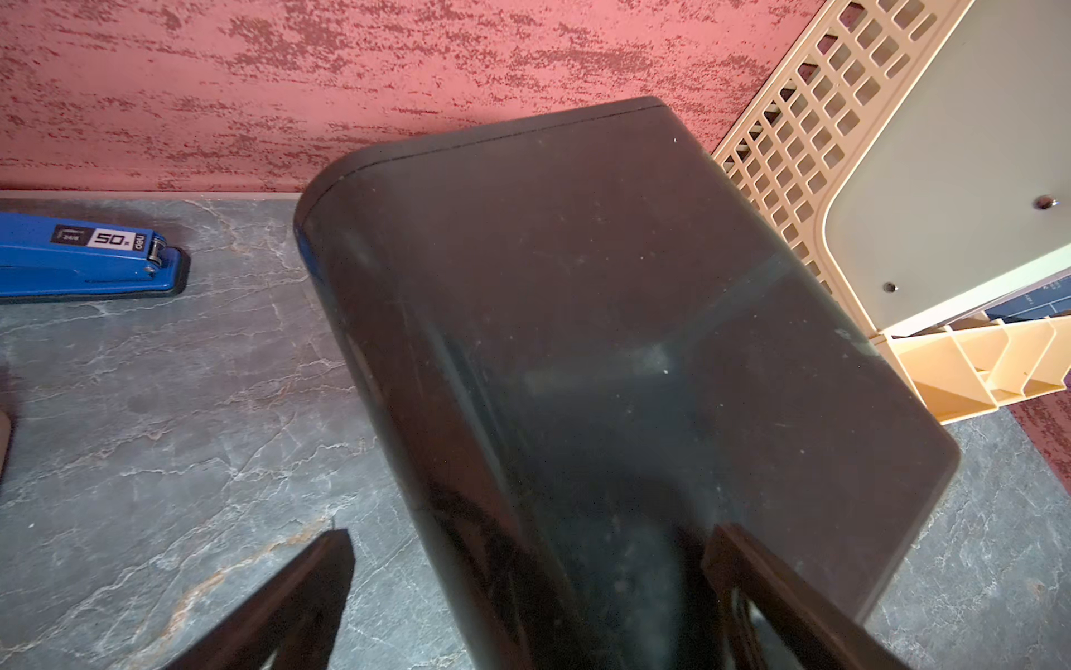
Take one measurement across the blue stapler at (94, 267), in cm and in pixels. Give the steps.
True span ≈ 5.0 cm
Endpoints: (94, 224), (94, 300)
Span in pixels = 300 - 224 = 76 px
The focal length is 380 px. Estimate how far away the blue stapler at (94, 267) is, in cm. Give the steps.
Distance = focal length * true span / span in pixels = 380 * 5.0 / 76 = 25.0 cm
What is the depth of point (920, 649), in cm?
29.7
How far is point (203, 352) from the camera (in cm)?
25.8
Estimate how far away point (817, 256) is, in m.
0.34
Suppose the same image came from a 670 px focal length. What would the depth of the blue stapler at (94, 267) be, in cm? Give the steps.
Distance = focal length * true span / span in pixels = 670 * 5.0 / 76 = 44.1 cm
